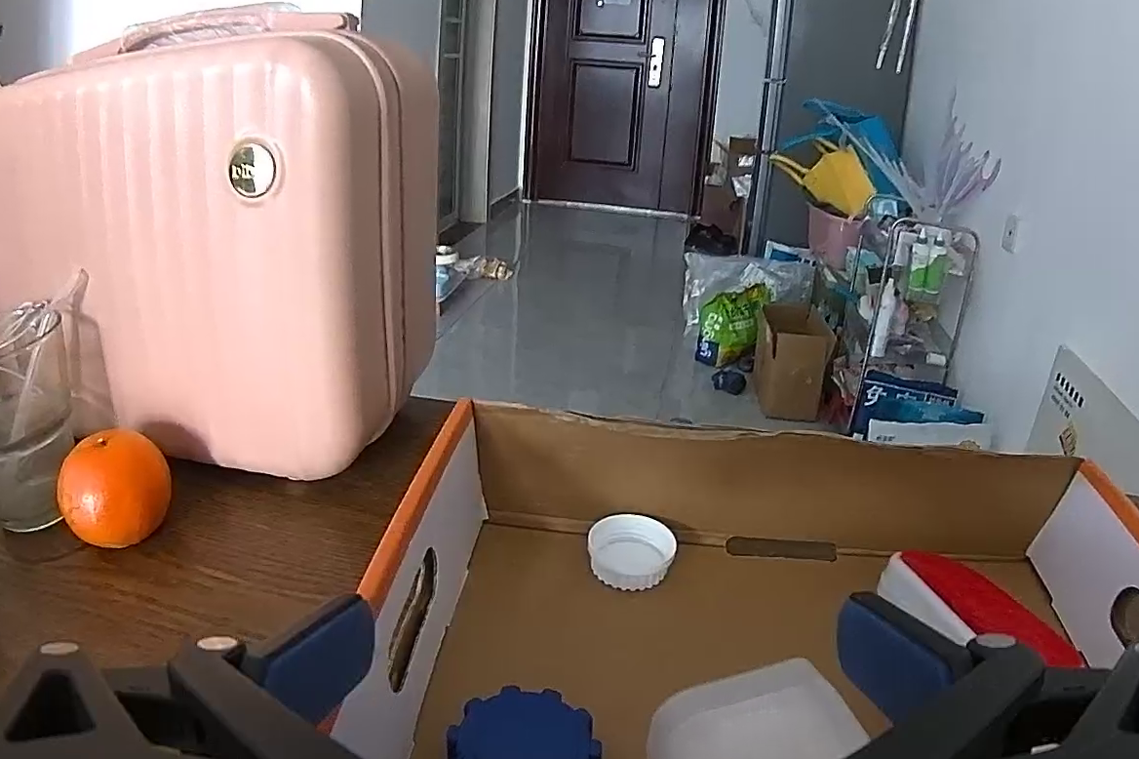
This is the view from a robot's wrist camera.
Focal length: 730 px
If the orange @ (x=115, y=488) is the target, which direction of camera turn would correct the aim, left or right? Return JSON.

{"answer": "left"}

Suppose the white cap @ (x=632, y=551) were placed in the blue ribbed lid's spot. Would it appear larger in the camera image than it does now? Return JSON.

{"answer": "yes"}

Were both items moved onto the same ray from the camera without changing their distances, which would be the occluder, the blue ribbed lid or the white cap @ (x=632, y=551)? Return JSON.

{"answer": "the blue ribbed lid"}

